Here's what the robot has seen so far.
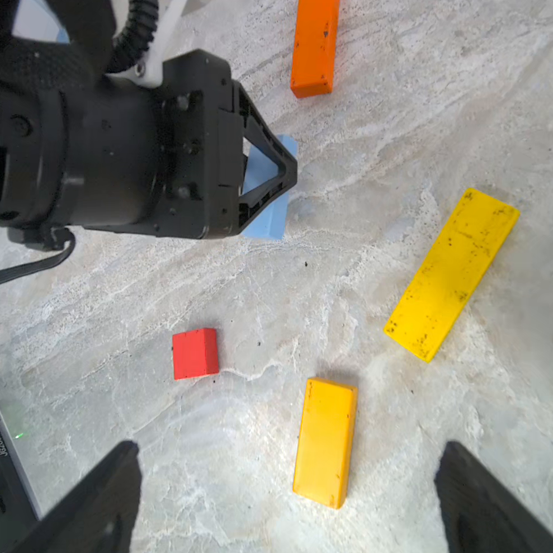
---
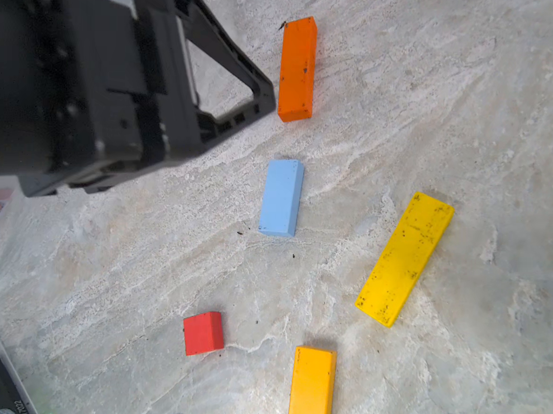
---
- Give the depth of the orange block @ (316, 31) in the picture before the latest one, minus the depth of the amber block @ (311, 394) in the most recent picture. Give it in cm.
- 4.6 cm
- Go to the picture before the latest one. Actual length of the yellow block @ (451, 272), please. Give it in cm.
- 9.0 cm
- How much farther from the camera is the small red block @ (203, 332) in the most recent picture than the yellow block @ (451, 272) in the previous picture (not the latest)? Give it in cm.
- 6.3 cm
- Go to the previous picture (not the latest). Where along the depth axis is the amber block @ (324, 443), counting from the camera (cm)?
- 21.4 cm
